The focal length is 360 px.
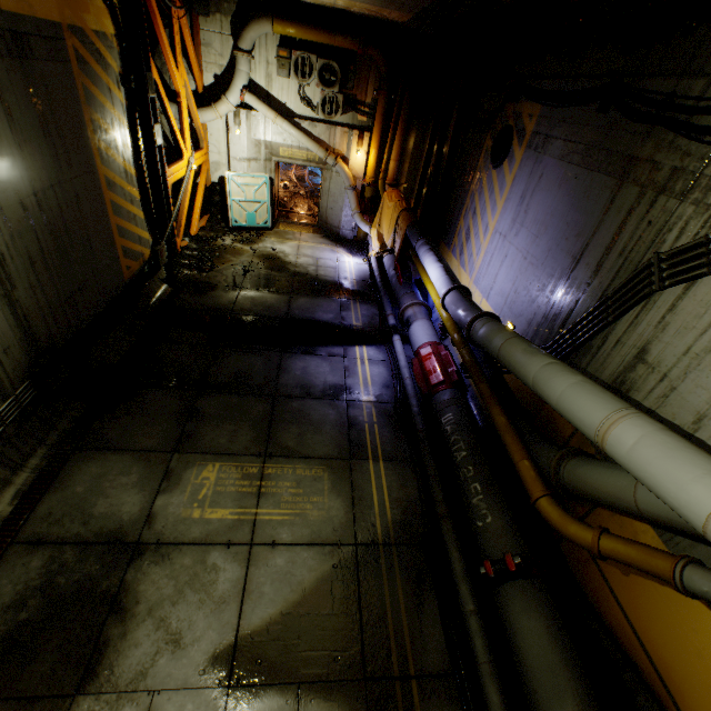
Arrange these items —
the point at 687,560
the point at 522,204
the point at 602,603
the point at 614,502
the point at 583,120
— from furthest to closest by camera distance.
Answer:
the point at 522,204 > the point at 583,120 > the point at 602,603 > the point at 614,502 > the point at 687,560

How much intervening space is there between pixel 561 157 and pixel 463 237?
361 cm

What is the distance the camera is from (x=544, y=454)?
478cm

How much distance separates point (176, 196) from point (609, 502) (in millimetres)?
15859

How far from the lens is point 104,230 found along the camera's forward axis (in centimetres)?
719

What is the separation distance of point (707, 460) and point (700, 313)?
74.1 inches

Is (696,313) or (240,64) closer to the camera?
(696,313)

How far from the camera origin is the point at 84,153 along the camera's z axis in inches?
251

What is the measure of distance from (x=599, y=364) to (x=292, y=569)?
5.03m

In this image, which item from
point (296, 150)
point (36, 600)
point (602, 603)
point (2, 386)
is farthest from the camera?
point (296, 150)

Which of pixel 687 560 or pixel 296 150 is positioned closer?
pixel 687 560

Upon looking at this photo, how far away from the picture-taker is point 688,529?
3.01 m

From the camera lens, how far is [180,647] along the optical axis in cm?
403

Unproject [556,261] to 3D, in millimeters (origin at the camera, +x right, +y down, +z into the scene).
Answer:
(3325, -1557, 5895)

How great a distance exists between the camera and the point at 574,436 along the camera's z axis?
5.18 meters

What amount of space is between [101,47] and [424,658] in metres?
11.1

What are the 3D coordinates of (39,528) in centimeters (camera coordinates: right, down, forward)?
(-423, 231, 475)

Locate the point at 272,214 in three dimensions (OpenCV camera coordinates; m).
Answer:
(-3.60, -6.11, 15.46)

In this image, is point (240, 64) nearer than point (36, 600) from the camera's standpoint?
No

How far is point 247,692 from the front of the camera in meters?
3.83

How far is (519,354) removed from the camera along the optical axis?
4.70 m

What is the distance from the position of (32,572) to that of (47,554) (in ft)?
0.70

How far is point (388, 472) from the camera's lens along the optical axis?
6.33 m
